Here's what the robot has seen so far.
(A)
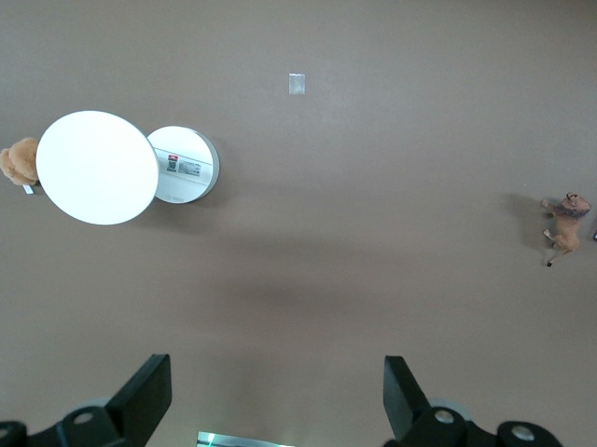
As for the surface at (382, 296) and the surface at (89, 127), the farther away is the surface at (382, 296).
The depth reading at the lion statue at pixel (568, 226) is 55cm.
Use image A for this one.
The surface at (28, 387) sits 68cm from the camera.
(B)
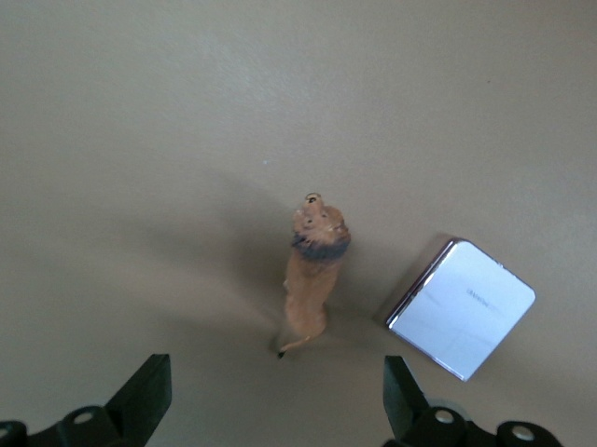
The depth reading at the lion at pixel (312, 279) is 24cm.
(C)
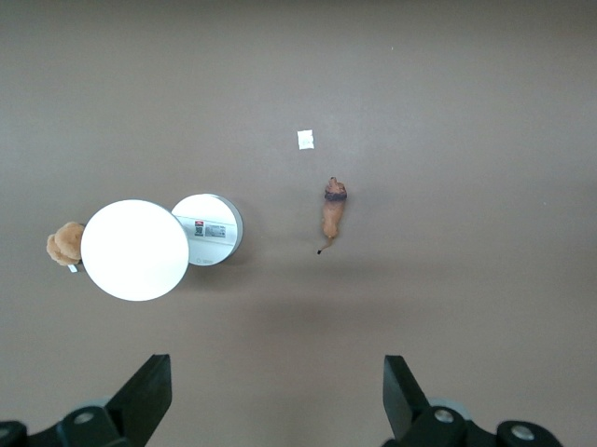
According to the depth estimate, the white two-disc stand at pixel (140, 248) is 39cm from the camera.
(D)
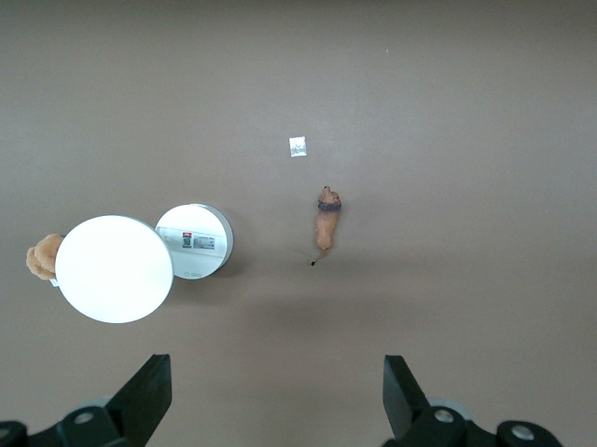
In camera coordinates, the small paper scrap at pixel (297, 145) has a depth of 56cm.
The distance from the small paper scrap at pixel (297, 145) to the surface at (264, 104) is 8cm.
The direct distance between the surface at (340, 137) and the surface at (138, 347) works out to 49cm.
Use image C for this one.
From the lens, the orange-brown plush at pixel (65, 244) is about 58cm away.
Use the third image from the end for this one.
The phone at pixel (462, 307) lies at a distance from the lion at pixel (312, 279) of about 13cm.
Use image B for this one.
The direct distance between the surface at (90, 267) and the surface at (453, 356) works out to 29cm.
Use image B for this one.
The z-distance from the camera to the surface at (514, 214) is 28cm.
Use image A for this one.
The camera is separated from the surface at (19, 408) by 69cm.
